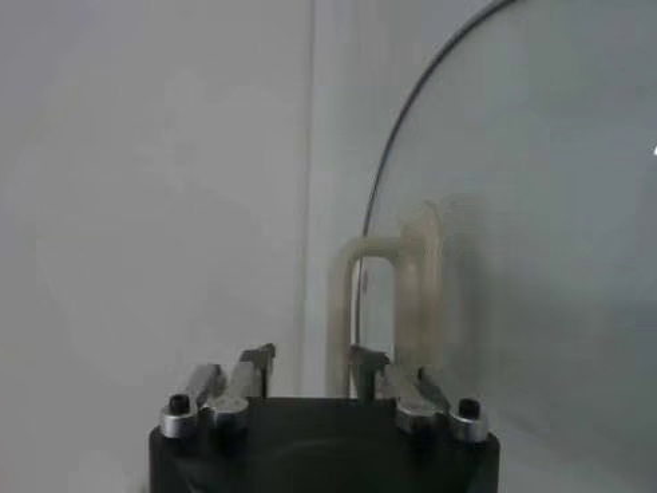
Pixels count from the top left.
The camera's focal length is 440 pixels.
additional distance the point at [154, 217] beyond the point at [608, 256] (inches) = 12.9
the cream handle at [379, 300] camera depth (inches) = 14.4
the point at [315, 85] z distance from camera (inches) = 19.7
